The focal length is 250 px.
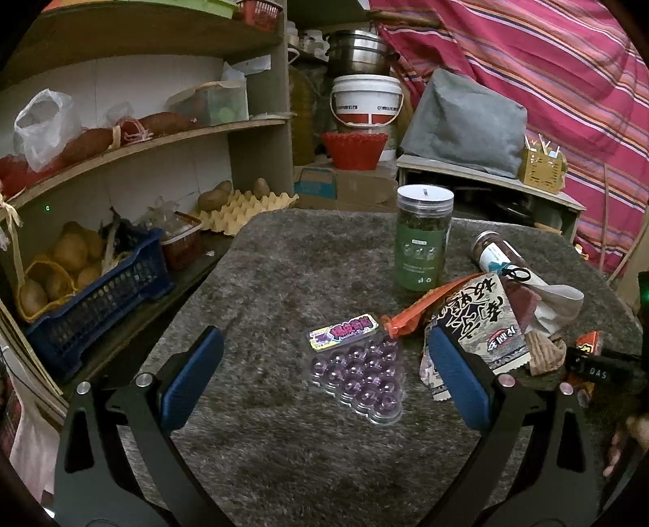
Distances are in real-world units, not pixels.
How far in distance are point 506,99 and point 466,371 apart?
99.6 cm

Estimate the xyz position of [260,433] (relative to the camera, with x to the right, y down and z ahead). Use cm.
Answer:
(-4.8, 13.1, 15.0)

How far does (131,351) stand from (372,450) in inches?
17.11

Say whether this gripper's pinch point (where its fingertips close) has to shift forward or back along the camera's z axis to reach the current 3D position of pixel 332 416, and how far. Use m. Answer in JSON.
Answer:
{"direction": "forward", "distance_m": 0.035}

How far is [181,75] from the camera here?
1.662ft

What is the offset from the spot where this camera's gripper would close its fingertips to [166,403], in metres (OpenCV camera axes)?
(-0.050, 0.011, -0.073)

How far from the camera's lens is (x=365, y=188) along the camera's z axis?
746 millimetres

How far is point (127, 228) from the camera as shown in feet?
1.484

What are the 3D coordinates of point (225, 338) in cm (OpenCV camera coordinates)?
(-10.1, 8.3, 23.5)

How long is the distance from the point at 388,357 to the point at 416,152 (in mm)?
936

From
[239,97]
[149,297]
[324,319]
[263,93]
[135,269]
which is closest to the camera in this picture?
[324,319]

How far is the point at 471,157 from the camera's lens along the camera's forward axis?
75.3cm

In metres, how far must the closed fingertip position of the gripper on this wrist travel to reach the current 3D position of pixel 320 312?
0.140

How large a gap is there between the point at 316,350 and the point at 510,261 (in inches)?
10.18

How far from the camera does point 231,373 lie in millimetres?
198

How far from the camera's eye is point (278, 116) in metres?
0.686

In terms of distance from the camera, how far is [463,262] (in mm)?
341

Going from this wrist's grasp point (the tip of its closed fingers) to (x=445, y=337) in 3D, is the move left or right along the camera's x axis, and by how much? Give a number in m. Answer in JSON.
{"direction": "right", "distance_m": 0.052}

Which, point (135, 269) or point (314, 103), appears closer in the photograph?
point (135, 269)

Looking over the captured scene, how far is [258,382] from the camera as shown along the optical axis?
192 millimetres

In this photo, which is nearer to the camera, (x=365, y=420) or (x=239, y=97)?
(x=365, y=420)

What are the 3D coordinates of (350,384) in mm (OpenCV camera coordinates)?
(21, 102, 185)

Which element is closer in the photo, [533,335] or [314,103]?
[533,335]

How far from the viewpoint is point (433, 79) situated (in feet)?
2.283

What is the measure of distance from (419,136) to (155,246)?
0.973 meters

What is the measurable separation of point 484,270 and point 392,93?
861mm

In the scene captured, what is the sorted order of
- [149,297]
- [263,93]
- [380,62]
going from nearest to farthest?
[149,297], [263,93], [380,62]
